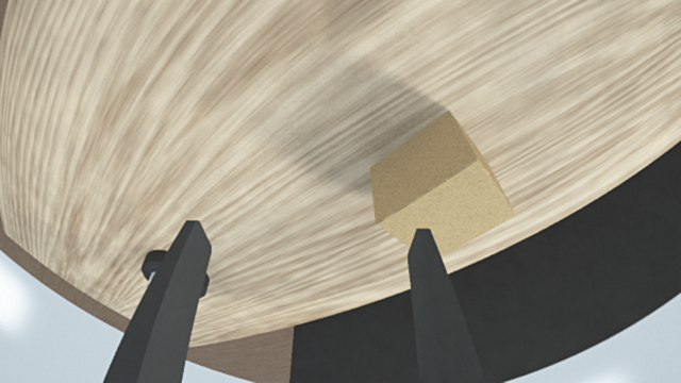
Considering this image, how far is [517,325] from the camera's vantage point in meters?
0.498

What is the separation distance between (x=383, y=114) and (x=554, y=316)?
0.572m

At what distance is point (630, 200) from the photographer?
442 mm

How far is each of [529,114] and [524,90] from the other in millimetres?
21

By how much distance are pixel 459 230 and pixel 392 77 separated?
0.106 meters

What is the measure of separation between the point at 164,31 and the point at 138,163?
12.0 centimetres

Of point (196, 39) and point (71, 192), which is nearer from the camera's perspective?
point (196, 39)

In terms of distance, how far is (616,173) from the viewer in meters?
0.213

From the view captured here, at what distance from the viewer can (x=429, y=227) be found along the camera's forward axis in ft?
0.585

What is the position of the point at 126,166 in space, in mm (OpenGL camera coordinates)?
(-189, 22, -213)

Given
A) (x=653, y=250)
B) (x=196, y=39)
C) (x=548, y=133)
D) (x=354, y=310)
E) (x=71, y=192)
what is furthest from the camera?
(x=354, y=310)

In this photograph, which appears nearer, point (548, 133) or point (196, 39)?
point (196, 39)

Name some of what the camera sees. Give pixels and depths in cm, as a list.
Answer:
- box (437, 187): 15.6 cm

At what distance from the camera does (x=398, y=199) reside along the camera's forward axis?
17.3 centimetres

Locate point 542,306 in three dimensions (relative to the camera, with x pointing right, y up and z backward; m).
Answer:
(0.419, -0.240, -0.484)

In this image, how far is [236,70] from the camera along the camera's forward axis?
0.164 m

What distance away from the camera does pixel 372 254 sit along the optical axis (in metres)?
0.292

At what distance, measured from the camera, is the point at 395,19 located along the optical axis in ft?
0.471
